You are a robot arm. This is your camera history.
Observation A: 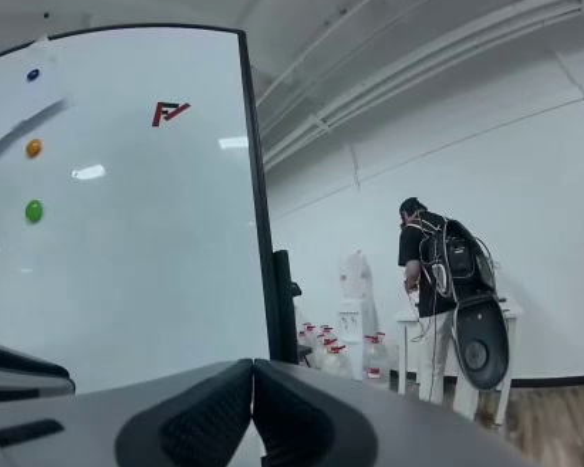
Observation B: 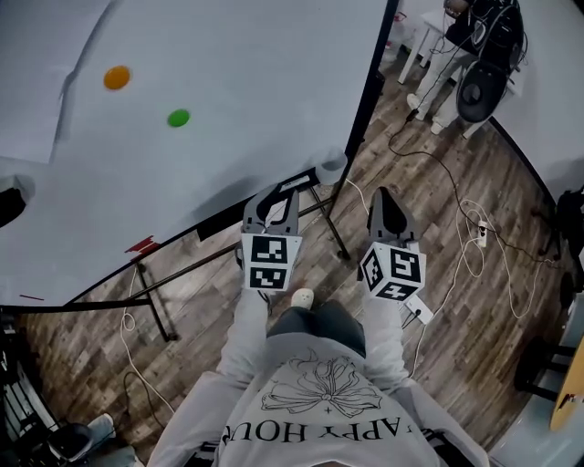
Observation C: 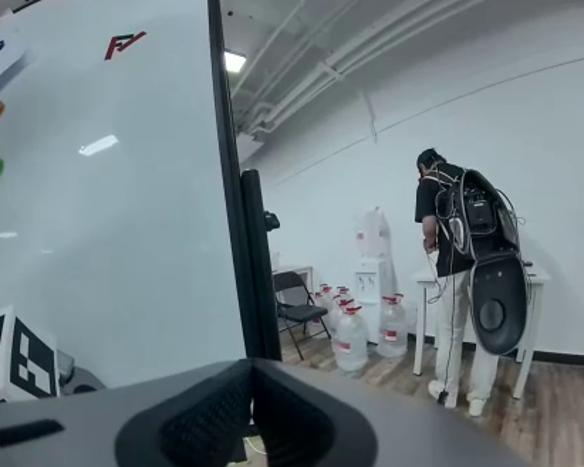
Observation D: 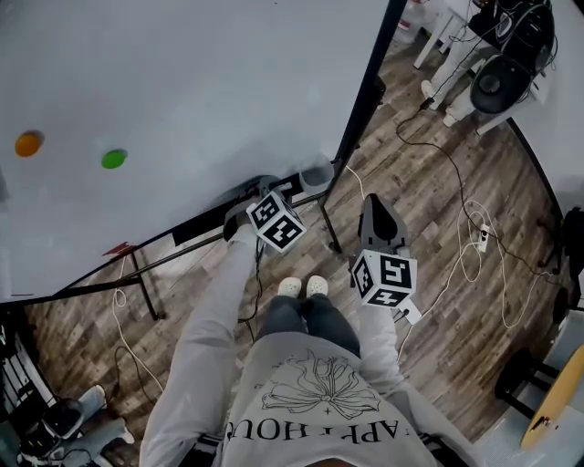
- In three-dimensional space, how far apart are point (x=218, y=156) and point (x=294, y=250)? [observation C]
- ~3.11 metres
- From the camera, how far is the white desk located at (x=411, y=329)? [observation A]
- ~1.59 metres
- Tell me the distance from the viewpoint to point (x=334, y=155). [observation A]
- ~3.01 metres
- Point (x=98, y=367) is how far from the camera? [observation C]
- ~0.16 metres
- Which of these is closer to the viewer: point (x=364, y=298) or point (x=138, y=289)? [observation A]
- point (x=138, y=289)
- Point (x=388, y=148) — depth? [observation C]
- ~2.31 metres
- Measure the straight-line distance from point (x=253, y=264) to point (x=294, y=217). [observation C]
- ~3.11 metres
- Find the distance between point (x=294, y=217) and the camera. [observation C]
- ~3.33 metres
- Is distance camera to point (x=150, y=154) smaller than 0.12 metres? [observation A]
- no
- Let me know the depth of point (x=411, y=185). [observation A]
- ~2.25 metres
